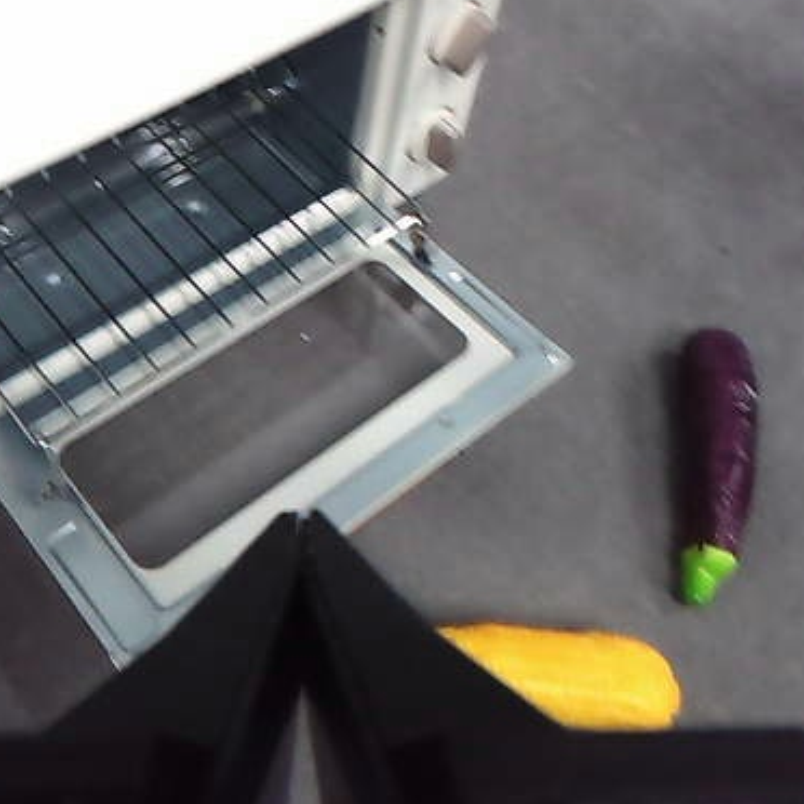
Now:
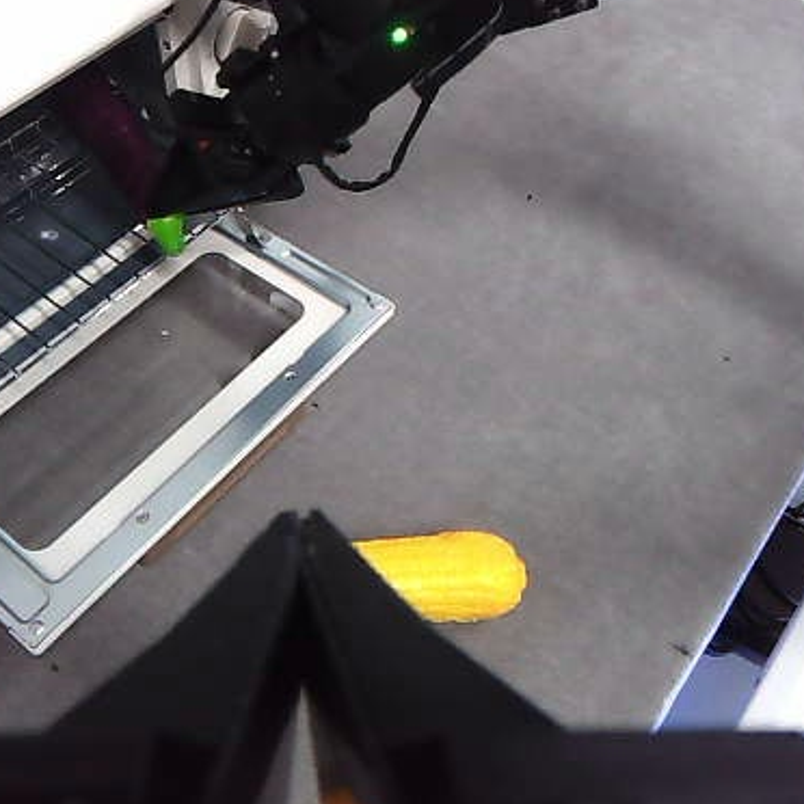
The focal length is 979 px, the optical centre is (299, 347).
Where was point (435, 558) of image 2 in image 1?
[582, 664]
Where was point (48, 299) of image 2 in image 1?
[192, 282]
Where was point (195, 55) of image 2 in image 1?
[407, 45]
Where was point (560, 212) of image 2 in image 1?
[757, 276]
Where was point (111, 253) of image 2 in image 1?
[265, 242]
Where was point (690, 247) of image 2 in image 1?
out of view
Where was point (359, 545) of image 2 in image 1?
[501, 633]
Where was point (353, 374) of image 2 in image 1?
[504, 423]
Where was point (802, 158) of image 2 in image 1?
out of view
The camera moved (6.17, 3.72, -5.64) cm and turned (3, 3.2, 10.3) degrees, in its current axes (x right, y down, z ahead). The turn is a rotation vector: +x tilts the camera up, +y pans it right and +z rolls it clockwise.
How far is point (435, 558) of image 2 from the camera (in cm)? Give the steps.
Same point in image 1: (582, 664)
Lens distortion: small
With the camera's turn undone = (582, 664) rotated by (-3, -3.2, -10.3) degrees = (585, 664)
Parallax in x = 585 - 435 = 150 px
Pixels from centre = 585 - 299 = 286 px
Depth = (focal length * move right - pixels from centre * move ahead) / parallax = (979 * 6.17 - 286 * (-5.64)) / 150 = (6040.43 - (-1613.04)) / 150 = 7653.47 / 150 = 51.0 cm
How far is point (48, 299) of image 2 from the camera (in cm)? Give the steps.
Same point in image 1: (192, 282)
Lens distortion: small
With the camera's turn undone = (192, 282) rotated by (-3, -3.2, -10.3) degrees = (131, 358)
Parallax in x = 131 - 48 = 83 px
Pixels from centre = 131 - 299 = -168 px
Depth = (focal length * move right - pixels from centre * move ahead) / parallax = (979 * 6.17 - (-168) * (-5.64)) / 83 = (6040.43 - 947.52) / 83 = 5092.91 / 83 = 61.4 cm
